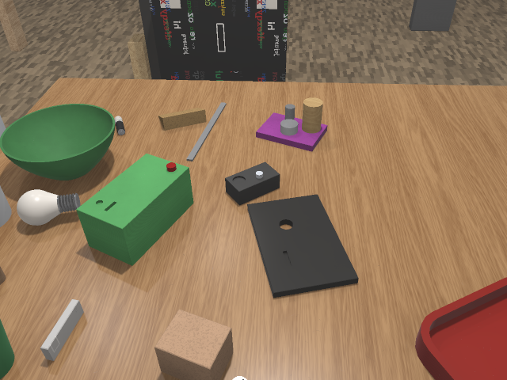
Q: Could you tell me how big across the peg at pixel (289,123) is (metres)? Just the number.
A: 0.03
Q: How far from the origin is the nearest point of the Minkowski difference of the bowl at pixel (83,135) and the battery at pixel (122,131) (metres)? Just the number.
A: 0.05
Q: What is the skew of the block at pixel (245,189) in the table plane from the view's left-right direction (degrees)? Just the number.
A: 34
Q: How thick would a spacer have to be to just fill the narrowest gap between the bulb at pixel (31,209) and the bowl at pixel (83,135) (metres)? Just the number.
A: 0.03
